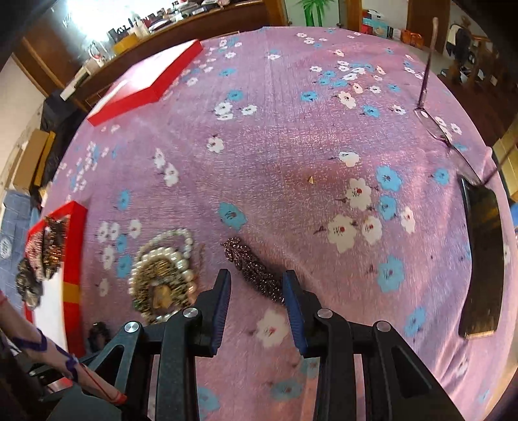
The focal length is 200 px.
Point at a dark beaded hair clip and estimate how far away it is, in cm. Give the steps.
Pixel: (252, 265)
Opposite edges: (245, 280), (262, 264)
Apparent span = √((262 − 245)² + (280 − 264)²) = 23 px
True span ≈ 1.7 cm
Depth = focal length × true span ÷ apparent span = 200 × 1.7 ÷ 23 = 14.8 cm
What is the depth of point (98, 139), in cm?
28.2
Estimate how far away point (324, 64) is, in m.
0.22
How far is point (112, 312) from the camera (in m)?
0.15
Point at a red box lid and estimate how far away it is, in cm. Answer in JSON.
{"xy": [145, 84], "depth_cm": 24.7}
